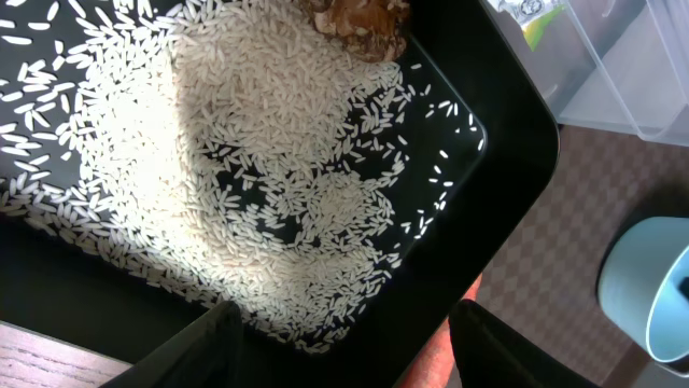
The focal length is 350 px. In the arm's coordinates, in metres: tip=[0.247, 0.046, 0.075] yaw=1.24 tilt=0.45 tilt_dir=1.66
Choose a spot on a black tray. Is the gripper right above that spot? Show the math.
Black tray: at (72, 300)
Going straight down, the gripper lands at: (275, 221)
Gap right in the picture ≈ -0.077 m
Gap up in the picture ≈ -0.012 m
Picture right, in the arm's axes = (cos(yaw), sin(yaw)) = (cos(1.24), sin(1.24)) = (0.325, 0.946)
Picture up, in the arm's axes = (-sin(yaw), cos(yaw)) = (-0.946, 0.325)
Move = gap right × picture right + gap up × picture up = -0.077 × (0.325, 0.946) + (-0.012) × (-0.946, 0.325) = (-0.014, -0.077) m
New position = tip + move = (0.247, 0.046) + (-0.014, -0.077) = (0.233, -0.031) m
Length of the move = √((-0.014)² + (-0.077)²) = 0.078 m
Lined up (within 0.02 m)? 0.078 ≥ 0.02, so no
